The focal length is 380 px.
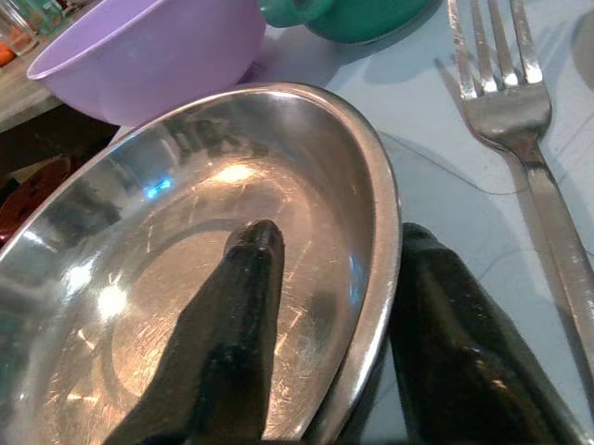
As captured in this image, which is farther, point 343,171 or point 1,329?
point 1,329

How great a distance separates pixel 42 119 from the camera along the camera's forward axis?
52.0cm

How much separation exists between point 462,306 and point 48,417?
0.504 feet

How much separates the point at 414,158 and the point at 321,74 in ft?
0.257

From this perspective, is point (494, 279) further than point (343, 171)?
No

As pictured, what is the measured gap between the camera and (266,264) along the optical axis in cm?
8.0

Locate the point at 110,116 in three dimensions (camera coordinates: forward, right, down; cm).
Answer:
(18.6, -9.3, -5.0)

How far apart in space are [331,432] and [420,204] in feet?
0.235

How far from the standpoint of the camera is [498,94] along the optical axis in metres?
0.119

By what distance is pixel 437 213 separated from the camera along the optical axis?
4.22 inches

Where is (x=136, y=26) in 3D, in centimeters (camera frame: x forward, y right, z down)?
(14.8, -6.3, -7.5)

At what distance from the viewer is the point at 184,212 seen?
0.178m

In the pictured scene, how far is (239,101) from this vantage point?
0.152m

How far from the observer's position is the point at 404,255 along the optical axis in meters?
0.087

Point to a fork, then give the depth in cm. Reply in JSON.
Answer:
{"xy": [520, 120], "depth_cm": 11.2}

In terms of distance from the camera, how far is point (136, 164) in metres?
0.181

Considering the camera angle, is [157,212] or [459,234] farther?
[157,212]

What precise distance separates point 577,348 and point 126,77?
7.09 inches
